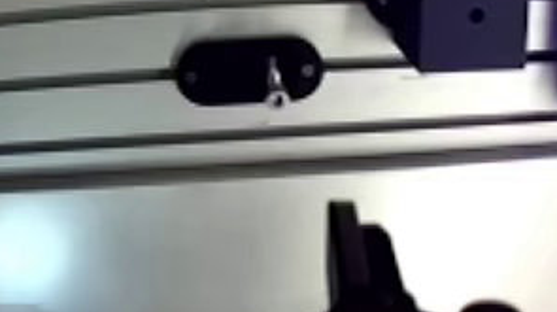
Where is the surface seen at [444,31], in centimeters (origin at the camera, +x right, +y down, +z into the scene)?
(10.4, -7.8, 44.2)

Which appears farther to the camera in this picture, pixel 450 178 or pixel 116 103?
pixel 450 178

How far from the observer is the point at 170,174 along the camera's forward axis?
53.8 cm

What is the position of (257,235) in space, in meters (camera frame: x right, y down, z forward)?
(-0.016, 0.061, 0.558)

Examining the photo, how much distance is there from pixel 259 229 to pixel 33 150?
0.184 metres

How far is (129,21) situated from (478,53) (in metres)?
0.238

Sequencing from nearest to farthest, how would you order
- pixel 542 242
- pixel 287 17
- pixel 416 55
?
1. pixel 416 55
2. pixel 287 17
3. pixel 542 242

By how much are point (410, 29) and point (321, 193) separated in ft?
0.487

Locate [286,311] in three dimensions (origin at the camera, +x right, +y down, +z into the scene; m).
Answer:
(0.006, 0.128, 0.593)

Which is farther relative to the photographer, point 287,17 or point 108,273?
point 108,273

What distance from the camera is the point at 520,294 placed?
0.605 metres

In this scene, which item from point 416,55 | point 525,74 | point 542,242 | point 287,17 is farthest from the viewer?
point 542,242

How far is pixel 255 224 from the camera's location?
0.553m

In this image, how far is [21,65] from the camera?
0.497m

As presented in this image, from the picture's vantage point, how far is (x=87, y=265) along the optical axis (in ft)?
1.819

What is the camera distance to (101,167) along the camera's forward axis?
534 mm

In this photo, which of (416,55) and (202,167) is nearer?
(416,55)

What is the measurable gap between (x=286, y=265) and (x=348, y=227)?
42.8 centimetres

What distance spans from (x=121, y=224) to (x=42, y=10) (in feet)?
0.560

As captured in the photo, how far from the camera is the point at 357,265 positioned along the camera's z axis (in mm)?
138

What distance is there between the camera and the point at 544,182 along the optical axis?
0.563 meters

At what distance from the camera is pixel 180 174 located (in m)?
0.538

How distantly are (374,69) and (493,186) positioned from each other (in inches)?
5.47
